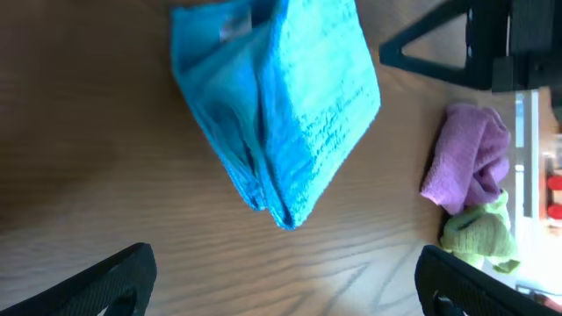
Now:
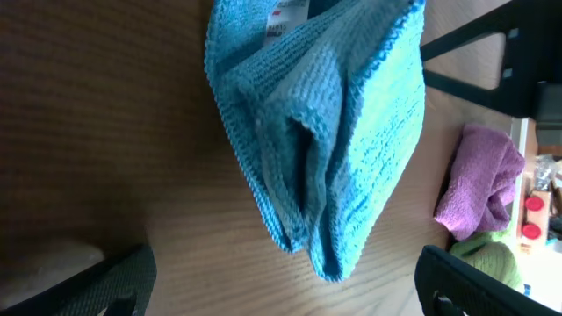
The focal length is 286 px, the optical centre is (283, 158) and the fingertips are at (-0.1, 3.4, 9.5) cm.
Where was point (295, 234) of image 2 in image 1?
[248, 188]
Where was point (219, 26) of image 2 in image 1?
[179, 42]
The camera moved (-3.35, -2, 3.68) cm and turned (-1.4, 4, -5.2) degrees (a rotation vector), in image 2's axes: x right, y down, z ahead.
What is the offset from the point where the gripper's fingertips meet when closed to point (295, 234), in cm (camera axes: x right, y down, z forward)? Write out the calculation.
Match in image 1: (248, 188)
Lens distortion: small
With the camera's turn undone = (248, 188) rotated by (1.4, -4, 5.2) degrees = (225, 177)
Parallax in x = 225 - 295 = -70 px
Pixels from centre = 225 - 283 = -58 px
Depth = (focal length · move right - pixels from centre · move ahead) / parallax = (286 · (-3.35) - (-58) · 3.68) / (-70) = (-958.1 - (-213.44)) / (-70) = -744.66 / (-70) = 10.6 cm
Right of the camera = (x - centre x) · depth / focal length = (295 - 283) · 10.6 / 286 = 0.4 cm
Down from the camera = (y - centre y) · depth / focal length = (234 - 158) · 10.6 / 286 = 2.8 cm
From the fingertips = (right, down, depth) - fingertips = (0.4, 2.8, 10.6) - (-0.1, 3.4, 9.5) = (0.5, -0.6, 1.1) cm
Between the fingers? maybe
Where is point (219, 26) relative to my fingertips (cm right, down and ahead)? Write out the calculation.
Match in image 1: (179, 42)
Lens distortion: small
With the camera's turn undone = (179, 42) rotated by (1.4, -4, 5.2) degrees = (166, 20)
Parallax in x = 166 - 219 = -53 px
Pixels from centre = 166 - 283 = -117 px
Depth = (focal length · move right - pixels from centre · move ahead) / parallax = (286 · (-3.35) - (-117) · 3.68) / (-53) = (-958.1 - (-430.56)) / (-53) = -527.54 / (-53) = 10.0 cm
Right of the camera = (x - centre x) · depth / focal length = (219 - 283) · 10.0 / 286 = -2.2 cm
Down from the camera = (y - centre y) · depth / focal length = (26 - 158) · 10.0 / 286 = -4.6 cm
From the fingertips = (right, down, depth) - fingertips = (-2.2, -4.6, 10.0) - (-0.1, 3.4, 9.5) = (-2.1, -8.0, 0.5) cm
Between the fingers? no
